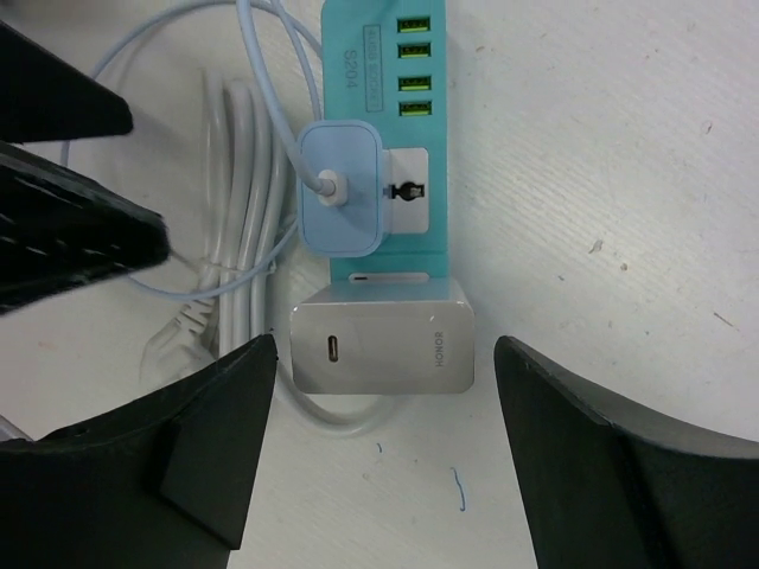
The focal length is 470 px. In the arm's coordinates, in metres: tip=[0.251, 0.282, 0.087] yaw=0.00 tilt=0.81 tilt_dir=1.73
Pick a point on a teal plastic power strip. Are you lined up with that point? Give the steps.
Teal plastic power strip: at (386, 82)
Spot straight below the gripper: (384, 347)
Gap right in the image ~ -0.006 m
Gap up in the image ~ 0.097 m
Image right, in the arm's axes = (cos(yaw), sin(yaw)) = (cos(0.00), sin(0.00)) = (1.000, 0.000)
Image up, in the arm's axes = (-sin(yaw), cos(yaw)) = (0.000, 1.000)
Move = gap right * image right + gap up * image up = -0.006 * (1.000, 0.000) + 0.097 * (0.000, 1.000) = (-0.006, 0.097) m
Target = tip + move = (0.251, 0.282) + (-0.006, 0.097) = (0.245, 0.379) m
Distance to move = sqrt((-0.006)**2 + 0.097**2) = 0.097 m
Lined up (within 0.02 m)? 0.097 >= 0.02, so no
